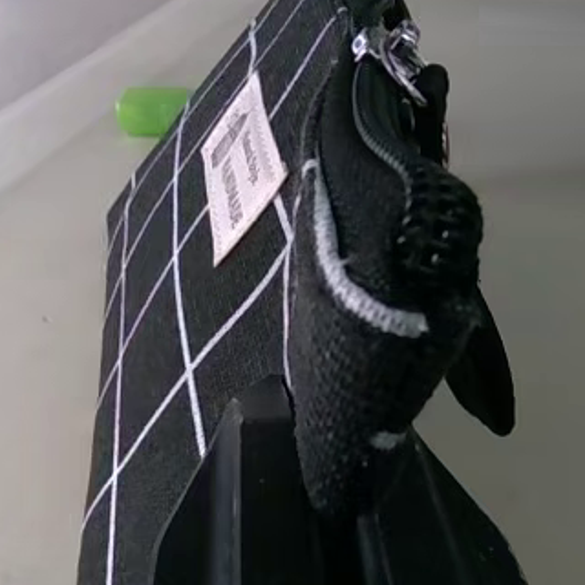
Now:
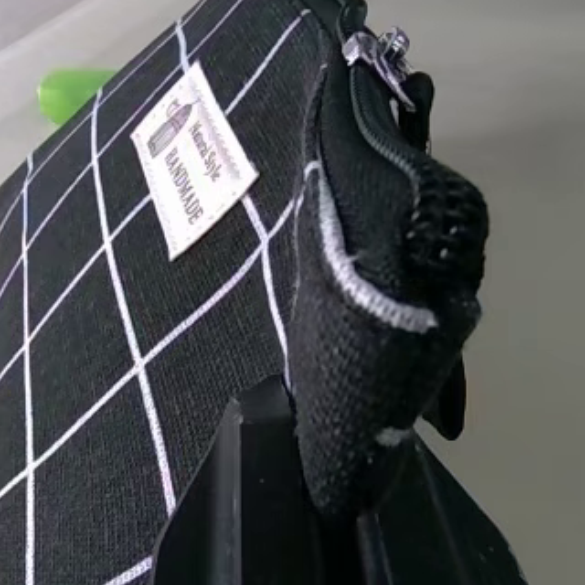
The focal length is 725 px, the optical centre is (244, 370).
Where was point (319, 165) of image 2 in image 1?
on the gripper
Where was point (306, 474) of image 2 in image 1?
on the gripper
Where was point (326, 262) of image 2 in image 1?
on the gripper
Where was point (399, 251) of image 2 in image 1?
on the gripper
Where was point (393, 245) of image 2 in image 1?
on the gripper
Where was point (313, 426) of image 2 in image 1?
on the gripper
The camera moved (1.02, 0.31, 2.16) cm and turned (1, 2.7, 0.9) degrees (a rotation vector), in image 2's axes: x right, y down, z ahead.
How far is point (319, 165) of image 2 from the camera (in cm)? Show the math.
Same point in image 1: it moves with the camera, so can't triangulate
Depth by eye ≈ 7.4 cm
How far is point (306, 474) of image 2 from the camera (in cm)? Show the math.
Same point in image 1: it moves with the camera, so can't triangulate
Depth by eye ≈ 6.9 cm
